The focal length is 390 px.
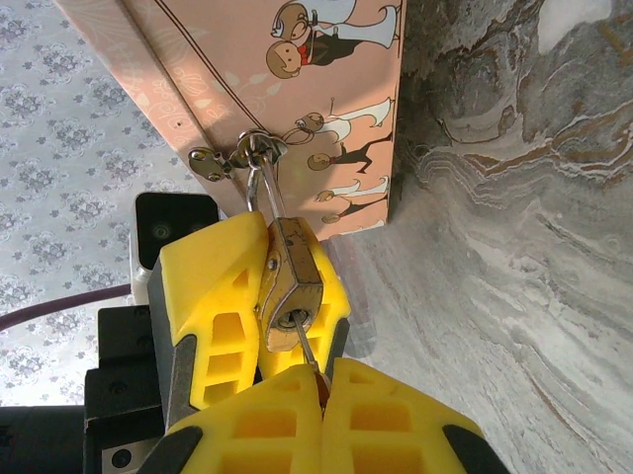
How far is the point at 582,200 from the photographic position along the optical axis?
0.097 metres

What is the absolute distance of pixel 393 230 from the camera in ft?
0.799

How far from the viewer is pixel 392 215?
9.50 inches

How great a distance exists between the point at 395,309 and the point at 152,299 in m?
0.172

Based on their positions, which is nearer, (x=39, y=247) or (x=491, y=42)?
(x=491, y=42)

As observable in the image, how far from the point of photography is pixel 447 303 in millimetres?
182

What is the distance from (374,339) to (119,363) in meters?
0.229

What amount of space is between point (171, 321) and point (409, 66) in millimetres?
154

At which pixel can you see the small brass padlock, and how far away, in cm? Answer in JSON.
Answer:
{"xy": [292, 281], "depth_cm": 9.5}

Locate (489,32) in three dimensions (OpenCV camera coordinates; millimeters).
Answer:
(55, -66, 122)

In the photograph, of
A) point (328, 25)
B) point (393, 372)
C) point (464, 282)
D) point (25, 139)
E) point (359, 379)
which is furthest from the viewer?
point (25, 139)

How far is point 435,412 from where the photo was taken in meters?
0.067

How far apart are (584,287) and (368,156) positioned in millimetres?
98

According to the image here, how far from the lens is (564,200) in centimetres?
10.3

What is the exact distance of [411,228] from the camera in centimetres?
21.1

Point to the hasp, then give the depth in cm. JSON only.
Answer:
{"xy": [247, 150], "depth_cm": 14.2}

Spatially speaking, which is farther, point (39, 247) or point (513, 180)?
point (39, 247)

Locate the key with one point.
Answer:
(307,348)

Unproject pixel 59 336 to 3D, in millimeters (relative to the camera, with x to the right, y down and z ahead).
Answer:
(-414, 159, 613)

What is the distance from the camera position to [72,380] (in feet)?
2.027
